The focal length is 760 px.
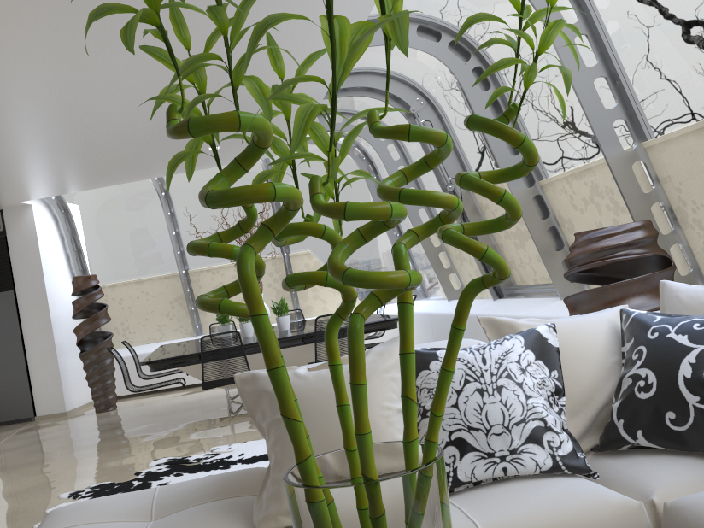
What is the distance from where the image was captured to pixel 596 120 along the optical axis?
487 centimetres

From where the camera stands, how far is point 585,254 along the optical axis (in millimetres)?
4025

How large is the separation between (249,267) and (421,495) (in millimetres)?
327

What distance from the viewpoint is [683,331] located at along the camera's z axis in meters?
2.36

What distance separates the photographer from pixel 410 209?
30.8ft

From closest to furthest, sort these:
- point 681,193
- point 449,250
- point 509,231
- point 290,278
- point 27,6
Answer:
point 290,278 < point 27,6 < point 681,193 < point 509,231 < point 449,250

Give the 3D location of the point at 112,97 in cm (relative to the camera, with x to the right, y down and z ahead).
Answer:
(-189, -131, 599)

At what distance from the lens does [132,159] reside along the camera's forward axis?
843 centimetres

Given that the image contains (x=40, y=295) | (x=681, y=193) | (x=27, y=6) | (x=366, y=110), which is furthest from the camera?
(x=40, y=295)

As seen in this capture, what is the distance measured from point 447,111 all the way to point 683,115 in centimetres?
338

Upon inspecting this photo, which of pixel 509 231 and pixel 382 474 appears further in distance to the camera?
pixel 509 231

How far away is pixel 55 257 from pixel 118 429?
11.7 feet

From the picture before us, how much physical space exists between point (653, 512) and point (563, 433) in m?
0.37

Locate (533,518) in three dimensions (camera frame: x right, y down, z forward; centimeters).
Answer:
(48, 68, 200)

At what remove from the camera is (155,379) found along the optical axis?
1111 cm

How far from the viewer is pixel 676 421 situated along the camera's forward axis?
7.40 ft

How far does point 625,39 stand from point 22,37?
3621mm

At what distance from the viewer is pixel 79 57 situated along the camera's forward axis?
4.98 meters

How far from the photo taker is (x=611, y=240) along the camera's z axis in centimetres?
396

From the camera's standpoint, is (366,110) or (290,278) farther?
(366,110)

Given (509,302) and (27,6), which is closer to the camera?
(27,6)

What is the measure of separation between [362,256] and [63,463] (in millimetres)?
5727

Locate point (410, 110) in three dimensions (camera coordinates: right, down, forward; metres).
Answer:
(0.59, -1.56, 7.74)
